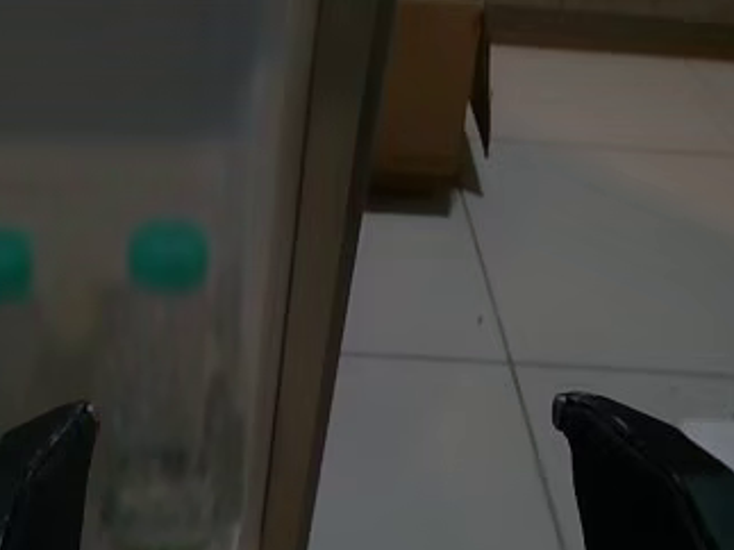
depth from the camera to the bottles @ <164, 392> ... 0.349m.
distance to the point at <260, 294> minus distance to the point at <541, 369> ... -0.690m.
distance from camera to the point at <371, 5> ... 0.332m.
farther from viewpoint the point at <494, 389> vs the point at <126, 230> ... The point at <494, 389>.
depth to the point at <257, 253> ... 0.357m.
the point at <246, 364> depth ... 0.388m.
